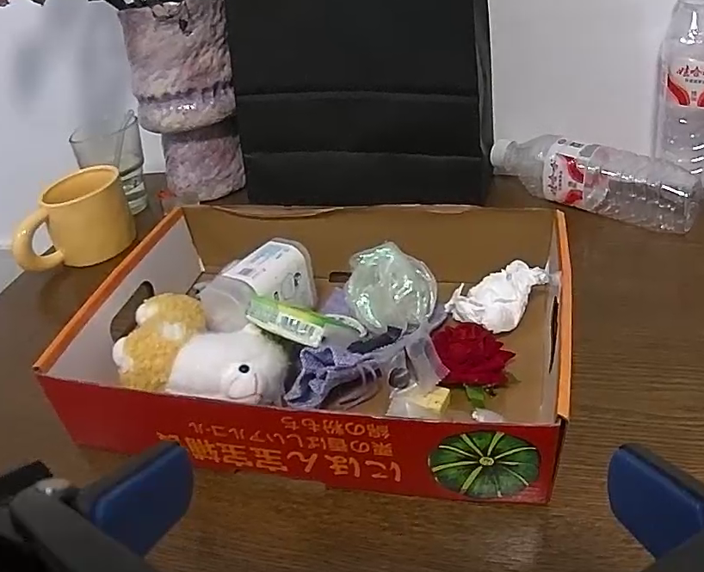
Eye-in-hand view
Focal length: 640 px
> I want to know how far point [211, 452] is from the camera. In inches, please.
I'd estimate 14.8 in.
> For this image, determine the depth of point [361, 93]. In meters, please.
0.598 m or so.
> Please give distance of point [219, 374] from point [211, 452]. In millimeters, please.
Close to 52 mm.
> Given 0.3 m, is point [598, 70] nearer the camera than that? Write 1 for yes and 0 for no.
0
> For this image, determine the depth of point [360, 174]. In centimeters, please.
That's 64.0 cm.
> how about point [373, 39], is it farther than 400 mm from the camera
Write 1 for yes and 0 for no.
1
